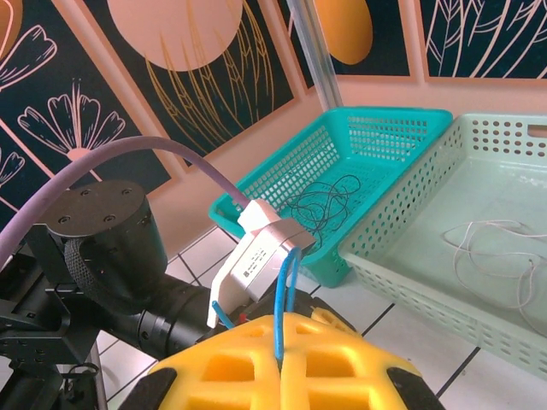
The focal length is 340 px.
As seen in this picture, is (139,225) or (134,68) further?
(134,68)

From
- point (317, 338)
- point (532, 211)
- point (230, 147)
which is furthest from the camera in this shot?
point (230, 147)

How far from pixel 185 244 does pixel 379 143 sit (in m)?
0.44

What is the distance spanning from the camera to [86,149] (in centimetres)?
62.5

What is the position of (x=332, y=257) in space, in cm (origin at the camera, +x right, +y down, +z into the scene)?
(7.4, 6.1, 42.4)

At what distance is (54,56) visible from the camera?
0.56 m

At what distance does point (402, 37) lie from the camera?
0.61 m

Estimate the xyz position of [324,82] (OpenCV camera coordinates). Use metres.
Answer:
(0.126, -0.310, 0.827)

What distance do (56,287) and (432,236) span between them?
17.59 inches

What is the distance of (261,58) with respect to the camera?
747 mm

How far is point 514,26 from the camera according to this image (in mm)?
460

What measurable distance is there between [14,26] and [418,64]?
2.216 ft

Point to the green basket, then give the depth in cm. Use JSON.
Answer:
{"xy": [427, 289], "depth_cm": 32.9}

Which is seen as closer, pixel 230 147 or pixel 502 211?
pixel 502 211

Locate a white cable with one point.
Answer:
(496, 256)

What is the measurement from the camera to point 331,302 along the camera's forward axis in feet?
1.51

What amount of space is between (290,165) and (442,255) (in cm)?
31.5

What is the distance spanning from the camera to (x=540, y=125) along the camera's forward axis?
46.4 cm

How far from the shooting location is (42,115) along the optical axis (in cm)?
57.3
